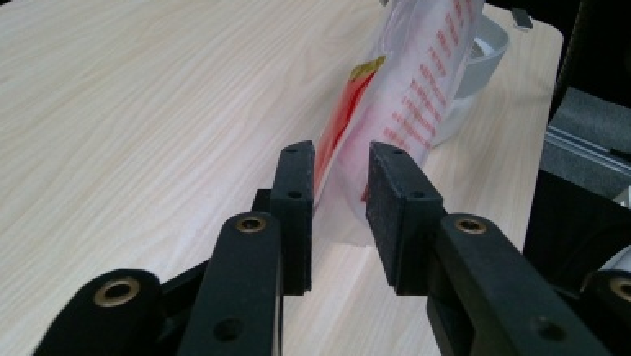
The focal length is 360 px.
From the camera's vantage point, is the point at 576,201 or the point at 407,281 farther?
the point at 576,201

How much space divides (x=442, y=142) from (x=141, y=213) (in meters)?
0.271

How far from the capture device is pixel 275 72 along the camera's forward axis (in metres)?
0.376

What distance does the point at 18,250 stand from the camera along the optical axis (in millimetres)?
248

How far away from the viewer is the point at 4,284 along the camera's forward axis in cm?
23.4

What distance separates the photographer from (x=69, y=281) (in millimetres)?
239

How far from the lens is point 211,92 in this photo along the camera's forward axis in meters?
0.352

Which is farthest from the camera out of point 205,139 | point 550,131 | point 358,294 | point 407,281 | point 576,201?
point 550,131

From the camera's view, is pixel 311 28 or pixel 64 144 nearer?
pixel 64 144

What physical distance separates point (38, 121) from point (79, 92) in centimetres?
4.5

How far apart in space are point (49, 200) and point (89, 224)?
4.1 centimetres

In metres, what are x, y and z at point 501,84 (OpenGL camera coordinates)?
(0.212, 0.108, -0.401)

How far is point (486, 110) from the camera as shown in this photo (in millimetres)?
372

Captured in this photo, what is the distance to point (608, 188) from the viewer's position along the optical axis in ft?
3.670

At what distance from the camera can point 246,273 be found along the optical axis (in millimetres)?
59

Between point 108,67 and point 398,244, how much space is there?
383 millimetres

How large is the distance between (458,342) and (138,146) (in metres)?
0.306

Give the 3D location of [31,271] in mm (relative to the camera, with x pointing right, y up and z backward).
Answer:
(-191, -63, -240)

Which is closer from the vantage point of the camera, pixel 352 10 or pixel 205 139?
pixel 205 139

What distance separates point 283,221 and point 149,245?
0.214 meters

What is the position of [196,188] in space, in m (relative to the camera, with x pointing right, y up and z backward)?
(-0.096, -0.009, -0.288)

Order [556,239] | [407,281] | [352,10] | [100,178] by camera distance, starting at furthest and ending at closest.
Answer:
[352,10]
[556,239]
[100,178]
[407,281]

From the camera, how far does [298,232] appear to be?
81 mm
